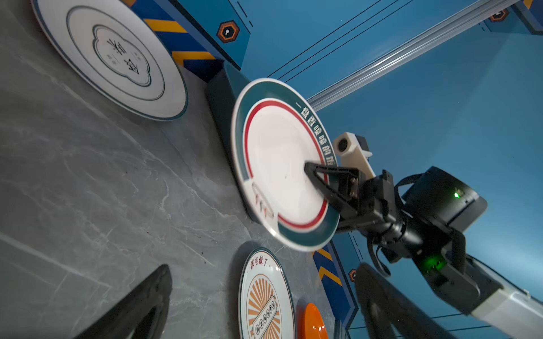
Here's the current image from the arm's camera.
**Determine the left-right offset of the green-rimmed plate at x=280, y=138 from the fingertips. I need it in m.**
Right 0.017 metres

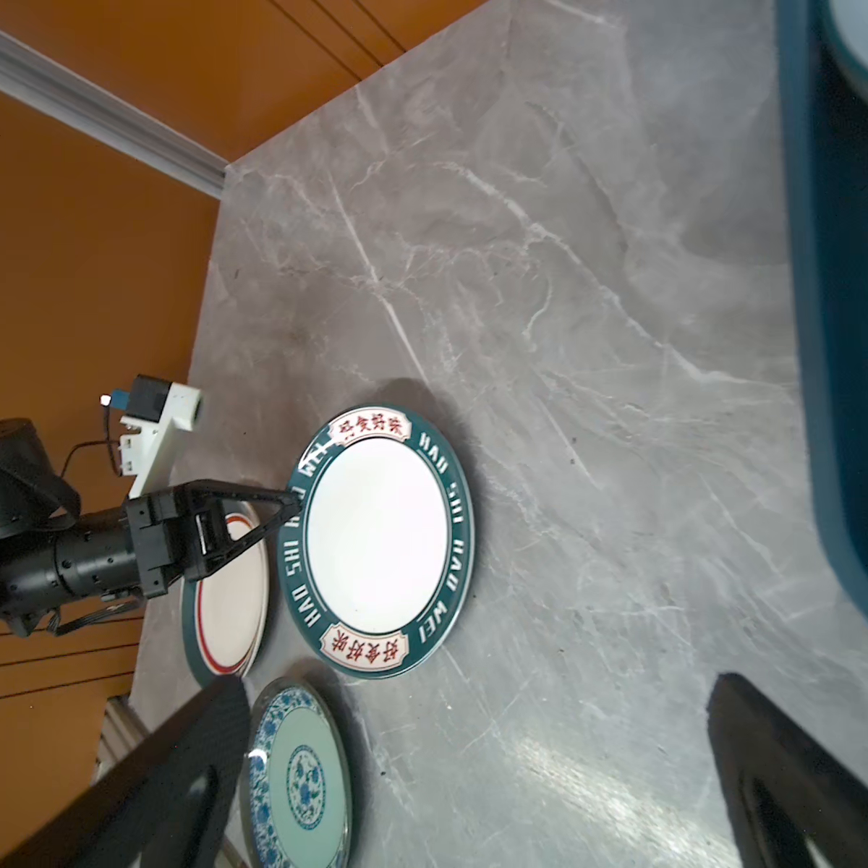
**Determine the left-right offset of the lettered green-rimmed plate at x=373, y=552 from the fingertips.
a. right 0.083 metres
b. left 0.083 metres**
b

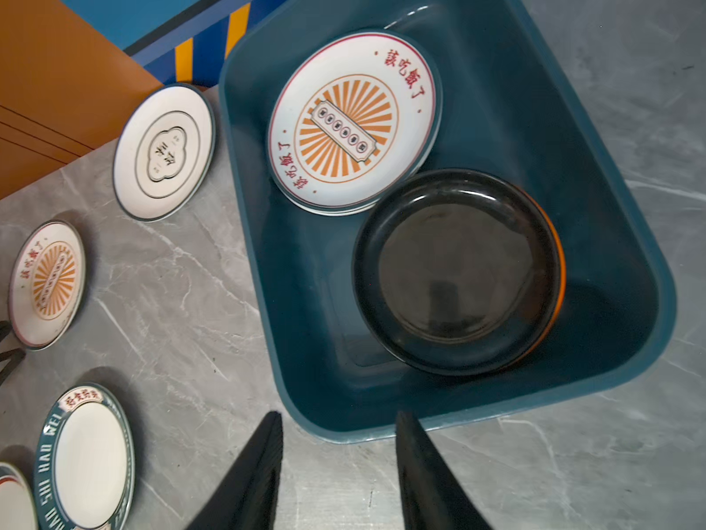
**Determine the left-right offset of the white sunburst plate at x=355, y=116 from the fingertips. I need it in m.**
Right 0.013 metres

